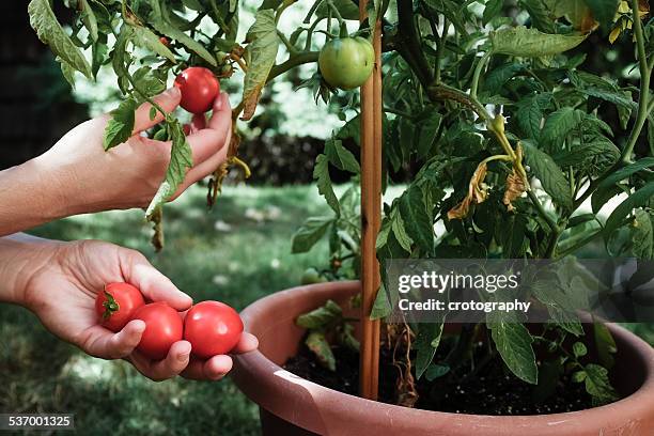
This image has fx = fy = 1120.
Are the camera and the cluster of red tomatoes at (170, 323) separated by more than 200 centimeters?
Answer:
nope
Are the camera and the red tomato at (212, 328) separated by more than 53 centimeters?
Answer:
yep
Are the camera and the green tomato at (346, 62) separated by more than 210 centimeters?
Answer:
nope
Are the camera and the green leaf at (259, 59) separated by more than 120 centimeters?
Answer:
nope
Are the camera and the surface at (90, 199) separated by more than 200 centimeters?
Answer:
nope
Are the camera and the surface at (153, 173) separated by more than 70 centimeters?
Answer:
yep
